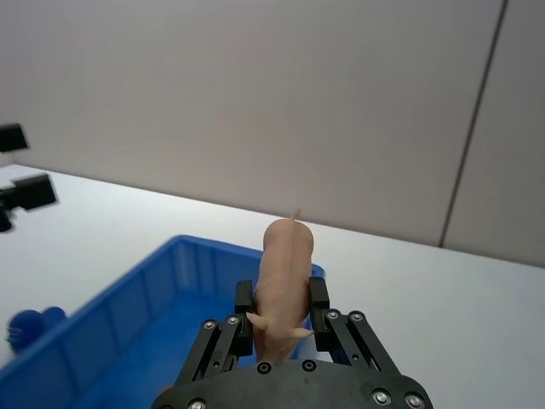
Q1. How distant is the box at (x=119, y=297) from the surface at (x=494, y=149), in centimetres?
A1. 47.4 cm.

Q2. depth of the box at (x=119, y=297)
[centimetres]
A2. 30.9 cm.

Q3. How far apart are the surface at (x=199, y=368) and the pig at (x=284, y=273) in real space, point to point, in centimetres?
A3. 5.8 cm.

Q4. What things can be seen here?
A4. Toy pig, black gripper, blue bin, white table, wall

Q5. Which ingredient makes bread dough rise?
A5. Yeast

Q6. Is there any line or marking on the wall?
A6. Yes, a dark, slightly slanted line runs down the right side of the wall.

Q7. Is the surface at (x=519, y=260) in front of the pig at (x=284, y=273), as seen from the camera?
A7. No.

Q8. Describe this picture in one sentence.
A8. A black gripper holds a toy pig above a white table, next to a blue plastic bin and in front of a plain pale wall.

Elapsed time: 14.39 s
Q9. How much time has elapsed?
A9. The elapsed time is 14.39 s.

